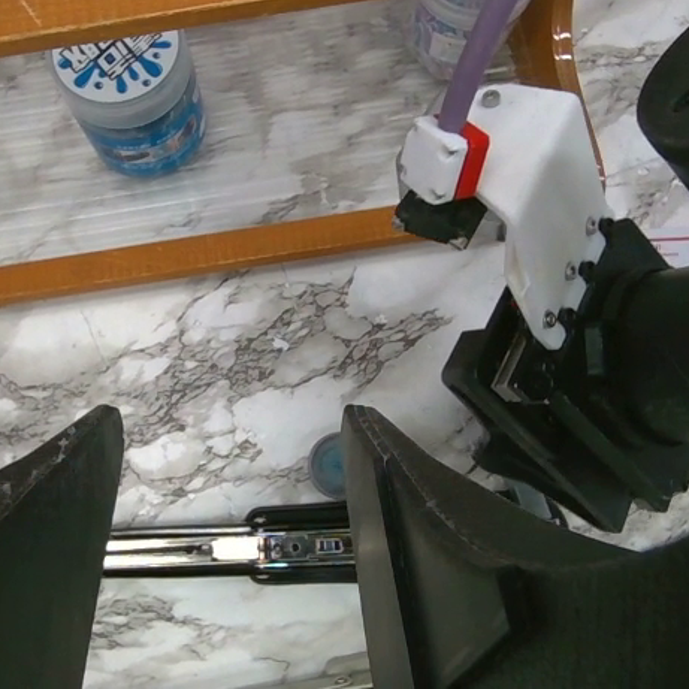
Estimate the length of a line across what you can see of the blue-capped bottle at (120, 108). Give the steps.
True size ≈ 6.1 cm
Edge pixels: (76, 120), (198, 89)
Size in the image = sqrt((198 - 76)^2 + (120 - 89)^2) = 126 px
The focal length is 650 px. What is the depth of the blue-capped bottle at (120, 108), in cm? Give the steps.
Distance from the camera = focal length * true size / size in the image = 650 * 6.1 / 126 = 31.5 cm
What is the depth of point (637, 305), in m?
0.203
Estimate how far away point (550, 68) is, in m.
0.335
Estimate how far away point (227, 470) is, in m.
0.334
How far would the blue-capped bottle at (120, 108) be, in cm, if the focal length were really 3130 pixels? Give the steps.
Distance from the camera = focal length * true size / size in the image = 3130 * 6.1 / 126 = 151.5 cm
